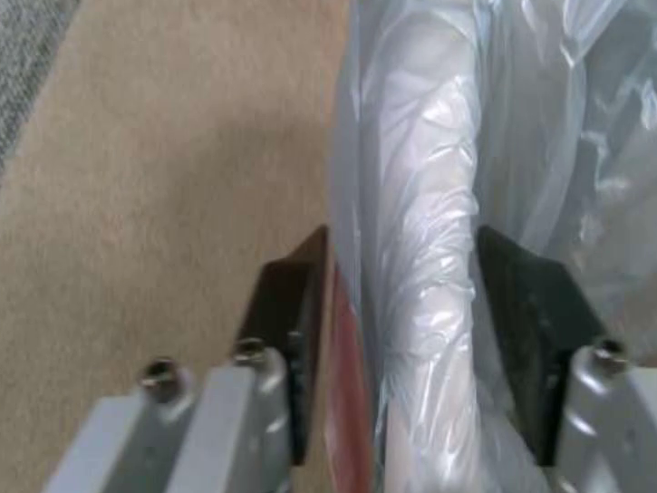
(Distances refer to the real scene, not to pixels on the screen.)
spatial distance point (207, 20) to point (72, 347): 22.5 centimeters
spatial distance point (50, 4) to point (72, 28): 2.3 centimeters
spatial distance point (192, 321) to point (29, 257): 10.5 centimeters
